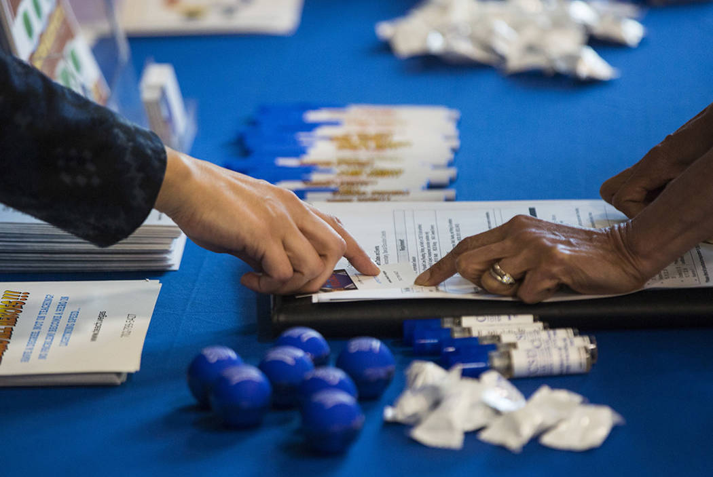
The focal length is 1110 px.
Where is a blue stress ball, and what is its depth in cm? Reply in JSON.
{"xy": [331, 421], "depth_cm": 72.3}
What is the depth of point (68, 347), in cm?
83.0
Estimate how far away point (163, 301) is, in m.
0.914
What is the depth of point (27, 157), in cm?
79.2
